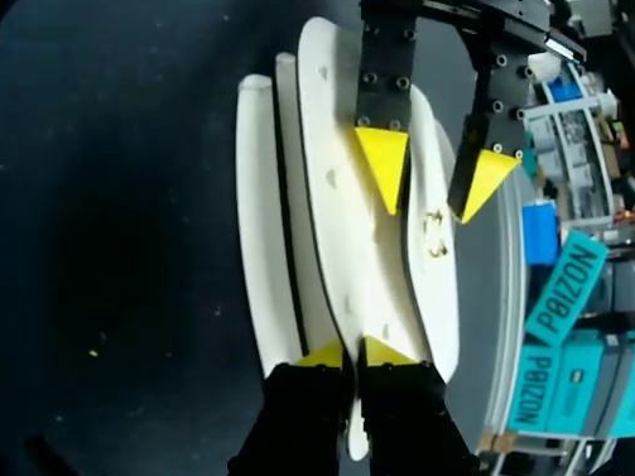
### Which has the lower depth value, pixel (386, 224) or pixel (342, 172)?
pixel (342, 172)

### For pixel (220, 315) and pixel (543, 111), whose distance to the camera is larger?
pixel (543, 111)

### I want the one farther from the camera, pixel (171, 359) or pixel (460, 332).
pixel (460, 332)

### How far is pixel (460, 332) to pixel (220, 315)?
27.9cm

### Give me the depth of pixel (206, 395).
10.7cm

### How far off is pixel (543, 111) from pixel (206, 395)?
312.9cm

